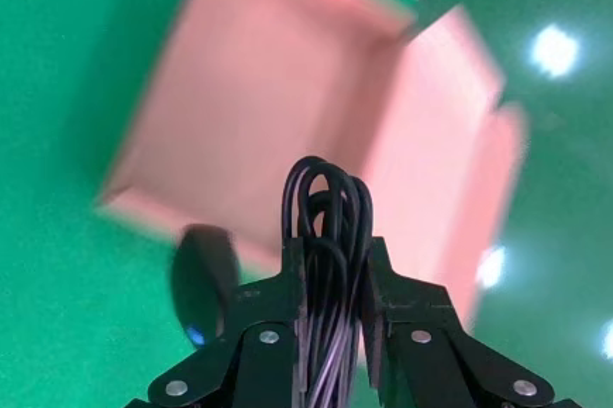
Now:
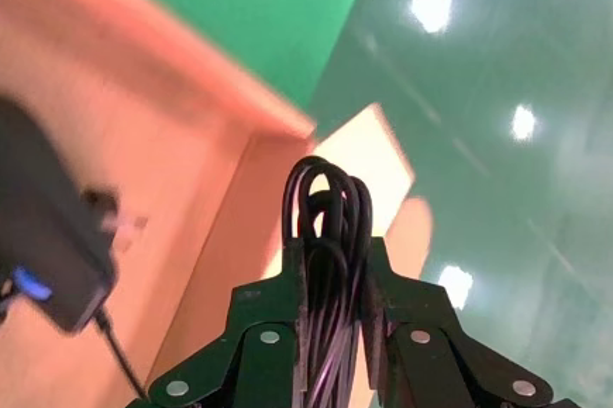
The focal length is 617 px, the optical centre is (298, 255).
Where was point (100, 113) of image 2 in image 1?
[276, 36]
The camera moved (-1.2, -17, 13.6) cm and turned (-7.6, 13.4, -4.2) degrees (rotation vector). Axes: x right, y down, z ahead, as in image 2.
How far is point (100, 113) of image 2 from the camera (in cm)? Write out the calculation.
Same point in image 1: (276, 36)
Lens distortion: small
Corrected for the turn = (276, 36) rotated by (7.6, -13.4, 4.2) degrees = (143, -78)
Shift in y = -78 − 113 = -191 px
Pixels from centre = -78 − 255 = -333 px
Depth = (focal length × move down − pixels from centre × move ahead) ÷ shift = (617 × (-17) − (-333) × 13.6) ÷ (-191) = (-10489 − (-4528.8)) ÷ (-191) = -5960.2 ÷ (-191) = 31.2 cm
